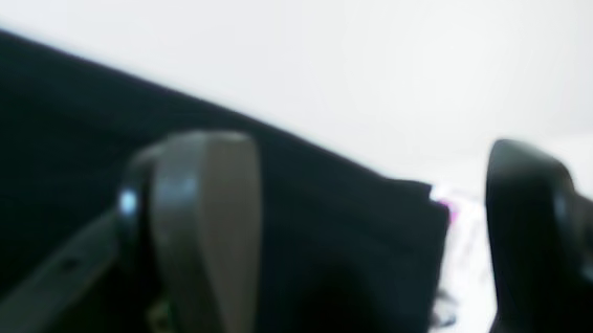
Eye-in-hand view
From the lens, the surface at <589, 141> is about 8.0 in away.
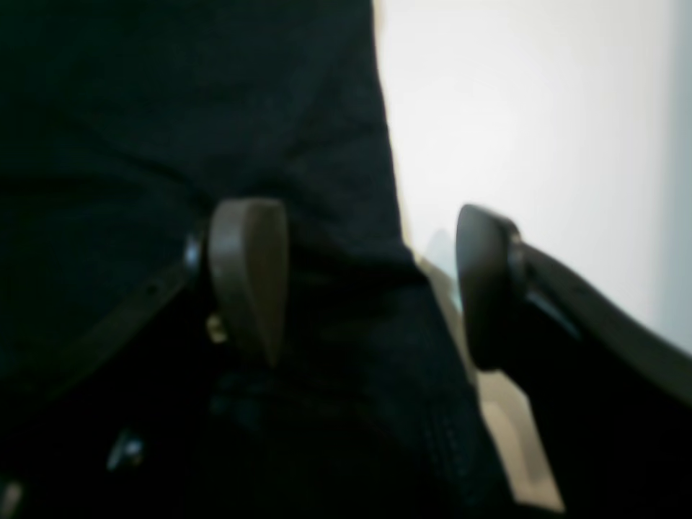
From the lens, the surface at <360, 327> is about 4.2 in away.
